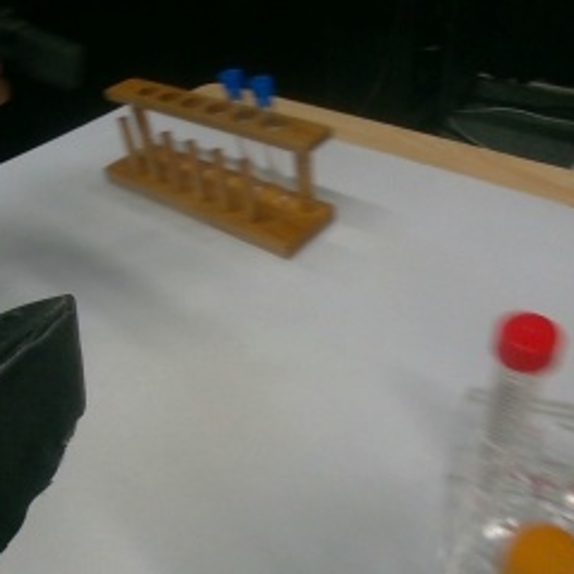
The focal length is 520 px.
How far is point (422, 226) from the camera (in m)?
0.44
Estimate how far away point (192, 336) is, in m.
0.36
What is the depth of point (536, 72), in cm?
205.9
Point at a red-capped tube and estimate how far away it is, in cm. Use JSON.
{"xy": [527, 343], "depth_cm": 17.2}
